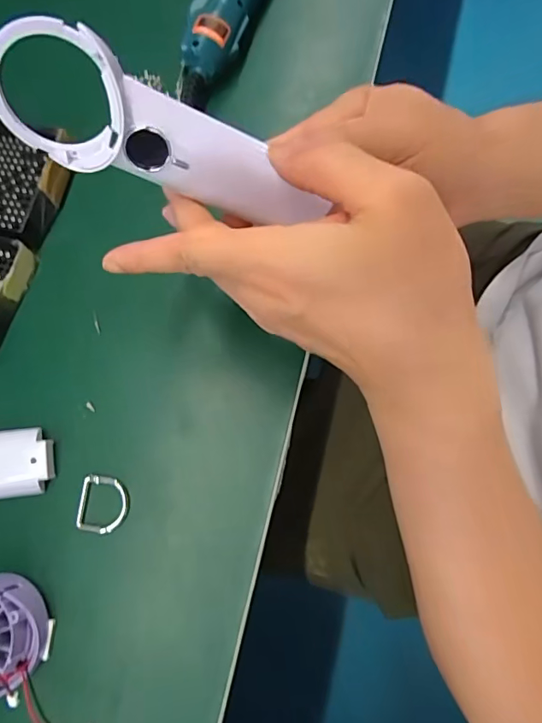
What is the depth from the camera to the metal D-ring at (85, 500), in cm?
29.6
